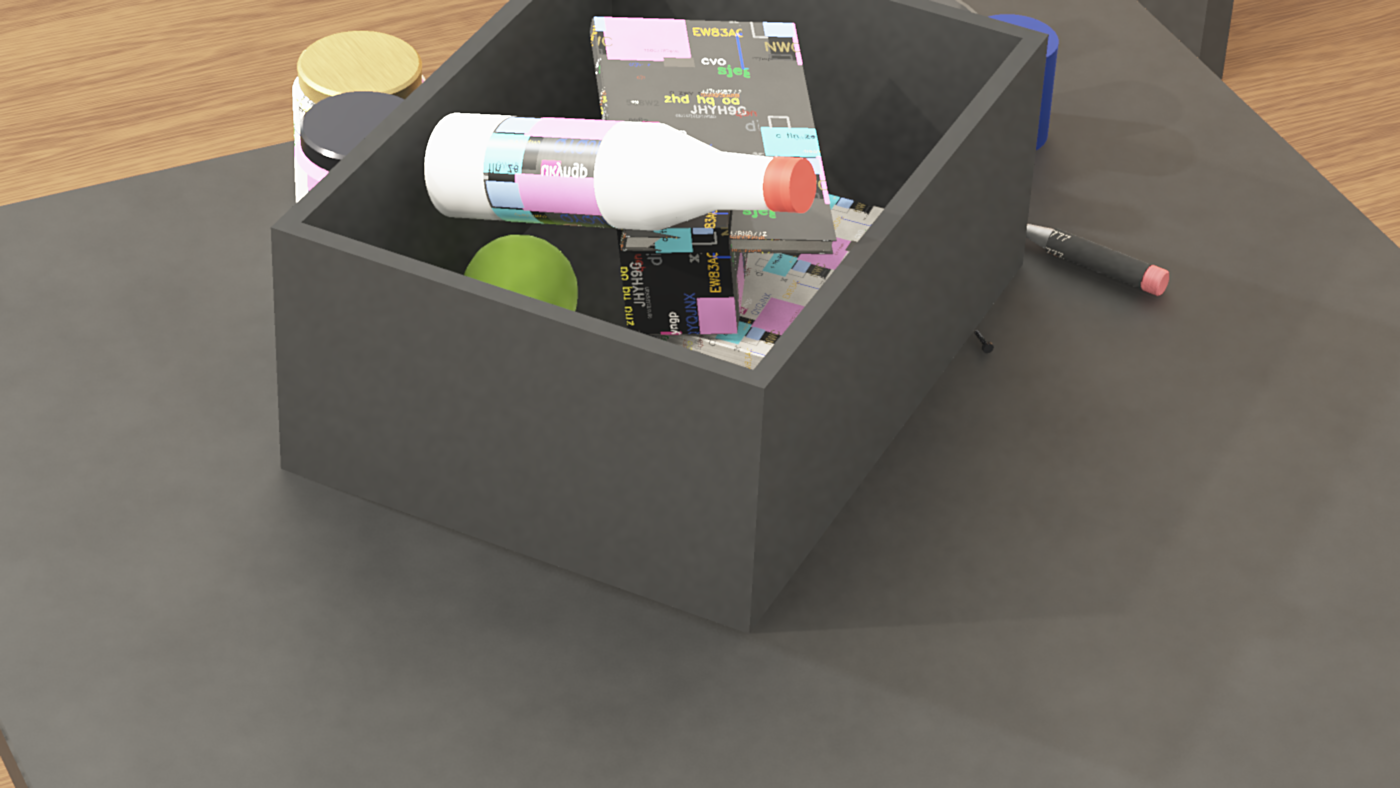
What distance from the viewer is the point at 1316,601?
2.030m

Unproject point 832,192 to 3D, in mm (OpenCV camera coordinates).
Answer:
(84, -128, 2300)

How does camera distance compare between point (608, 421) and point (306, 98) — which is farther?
point (306, 98)

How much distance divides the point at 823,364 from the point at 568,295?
237 mm

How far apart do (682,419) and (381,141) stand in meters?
0.267

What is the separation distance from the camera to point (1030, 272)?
7.453 feet

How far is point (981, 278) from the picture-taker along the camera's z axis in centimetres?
220.1

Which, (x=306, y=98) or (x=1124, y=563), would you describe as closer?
(x=1124, y=563)

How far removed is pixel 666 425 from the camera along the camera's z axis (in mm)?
1932

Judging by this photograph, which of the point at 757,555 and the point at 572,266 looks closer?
the point at 757,555

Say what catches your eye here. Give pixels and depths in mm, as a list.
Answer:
- bottle (599, 173): 2008 mm

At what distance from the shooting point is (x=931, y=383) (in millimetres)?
2170

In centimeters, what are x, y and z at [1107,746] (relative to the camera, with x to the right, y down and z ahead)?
(21.7, 18.8, 192.9)

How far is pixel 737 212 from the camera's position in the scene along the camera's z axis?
2068 millimetres

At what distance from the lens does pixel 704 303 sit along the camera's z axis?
6.803 feet

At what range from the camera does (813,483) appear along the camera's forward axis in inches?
79.30

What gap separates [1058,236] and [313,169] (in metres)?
0.471

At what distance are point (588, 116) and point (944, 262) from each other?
31.0 cm
